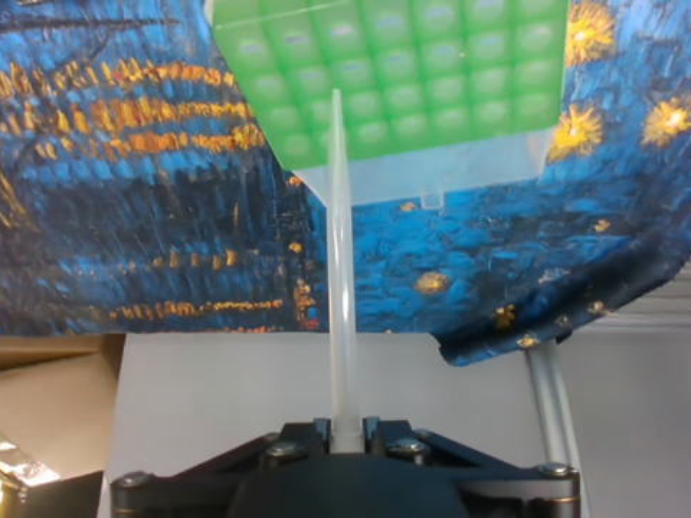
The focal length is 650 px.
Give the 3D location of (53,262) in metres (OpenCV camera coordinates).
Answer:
(-0.277, 0.003, 0.628)

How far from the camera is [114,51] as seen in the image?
40.4cm

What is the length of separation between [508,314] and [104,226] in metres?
0.437

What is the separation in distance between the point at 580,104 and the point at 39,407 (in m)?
1.164

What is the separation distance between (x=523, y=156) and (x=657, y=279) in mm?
347

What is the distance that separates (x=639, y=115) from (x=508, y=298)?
288mm

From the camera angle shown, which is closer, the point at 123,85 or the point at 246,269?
the point at 123,85

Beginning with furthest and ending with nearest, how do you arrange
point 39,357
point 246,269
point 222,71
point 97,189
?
point 39,357 → point 246,269 → point 97,189 → point 222,71

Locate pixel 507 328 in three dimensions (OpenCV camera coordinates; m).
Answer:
(0.183, 0.079, 0.734)

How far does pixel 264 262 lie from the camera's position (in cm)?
63.8

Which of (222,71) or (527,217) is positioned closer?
(222,71)

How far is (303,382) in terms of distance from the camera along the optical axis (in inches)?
31.60

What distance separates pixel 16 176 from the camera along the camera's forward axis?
0.510 m

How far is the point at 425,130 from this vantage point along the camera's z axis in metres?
0.272

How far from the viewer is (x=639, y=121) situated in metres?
0.472

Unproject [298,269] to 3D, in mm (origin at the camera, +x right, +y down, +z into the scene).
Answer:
(-47, 11, 655)

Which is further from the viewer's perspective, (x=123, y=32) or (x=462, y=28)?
(x=123, y=32)

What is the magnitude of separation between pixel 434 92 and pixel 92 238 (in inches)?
17.01

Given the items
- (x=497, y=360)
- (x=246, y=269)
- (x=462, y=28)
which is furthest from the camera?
(x=497, y=360)

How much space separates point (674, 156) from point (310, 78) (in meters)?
0.379

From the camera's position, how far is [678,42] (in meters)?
0.409

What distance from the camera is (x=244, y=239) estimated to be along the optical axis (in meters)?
0.600

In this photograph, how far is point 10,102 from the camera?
1.445 feet
